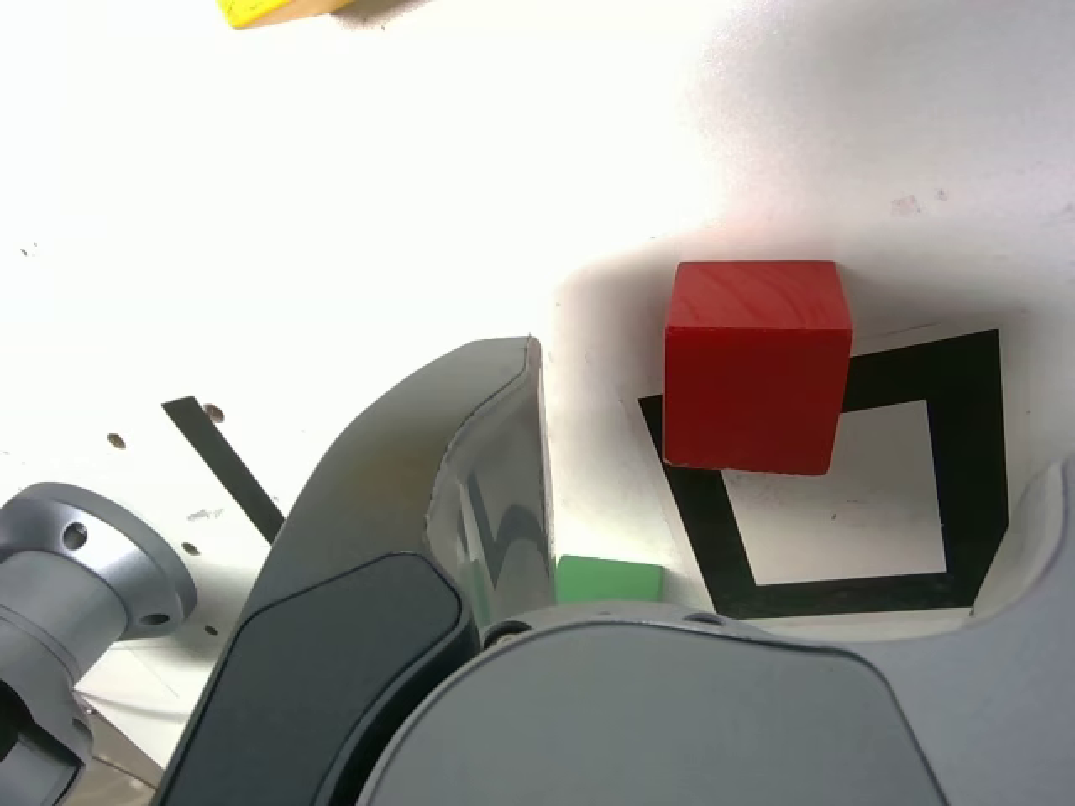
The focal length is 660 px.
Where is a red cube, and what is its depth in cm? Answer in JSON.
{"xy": [756, 331], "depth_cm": 14.5}
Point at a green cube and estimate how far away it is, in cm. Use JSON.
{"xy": [583, 578], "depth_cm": 24.6}
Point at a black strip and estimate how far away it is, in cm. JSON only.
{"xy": [192, 420], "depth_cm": 26.8}
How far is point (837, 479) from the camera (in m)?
0.206
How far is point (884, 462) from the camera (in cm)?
19.8
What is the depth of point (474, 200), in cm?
18.4
